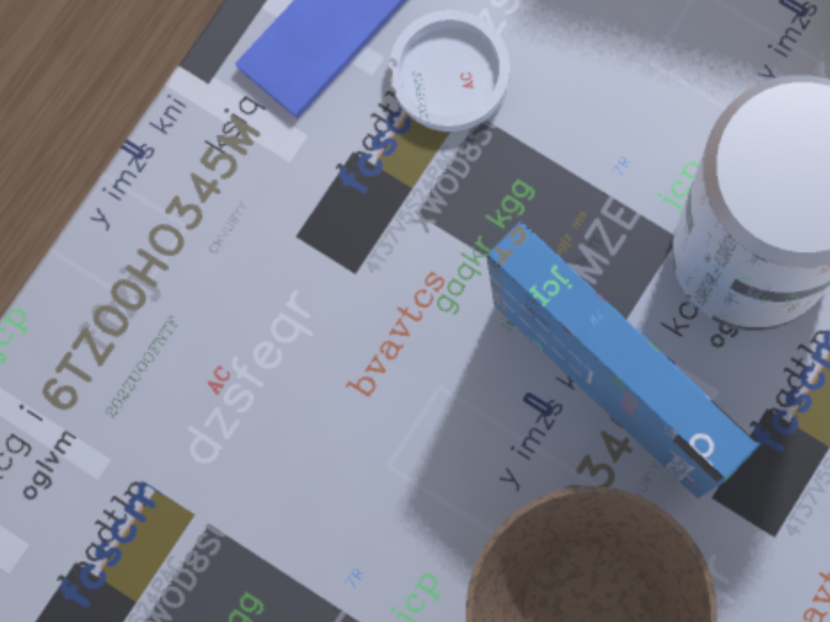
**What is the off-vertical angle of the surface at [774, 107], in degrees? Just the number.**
90

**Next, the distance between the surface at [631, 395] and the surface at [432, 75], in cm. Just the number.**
18.5

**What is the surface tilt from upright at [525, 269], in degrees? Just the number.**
90

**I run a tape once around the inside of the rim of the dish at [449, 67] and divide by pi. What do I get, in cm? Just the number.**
4.2

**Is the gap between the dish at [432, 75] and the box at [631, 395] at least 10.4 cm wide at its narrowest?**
nope

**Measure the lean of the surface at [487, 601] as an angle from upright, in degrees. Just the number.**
21

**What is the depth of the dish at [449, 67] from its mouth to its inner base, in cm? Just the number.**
0.7

